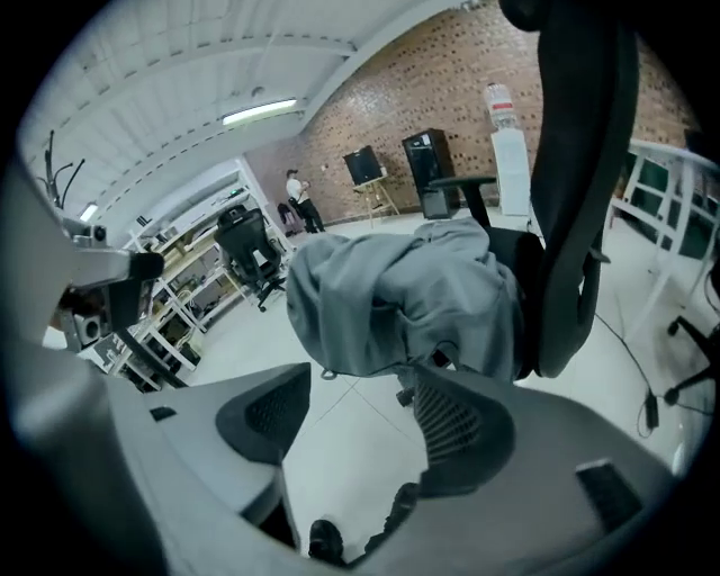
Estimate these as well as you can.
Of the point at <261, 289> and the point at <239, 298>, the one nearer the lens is the point at <261, 289>.
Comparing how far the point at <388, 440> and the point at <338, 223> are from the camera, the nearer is the point at <388, 440>.
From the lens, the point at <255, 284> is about 2.06 metres away.
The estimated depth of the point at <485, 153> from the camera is 1.32 metres.
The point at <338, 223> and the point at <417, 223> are 2.70 metres apart.
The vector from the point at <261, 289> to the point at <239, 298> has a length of 1.11 metres.
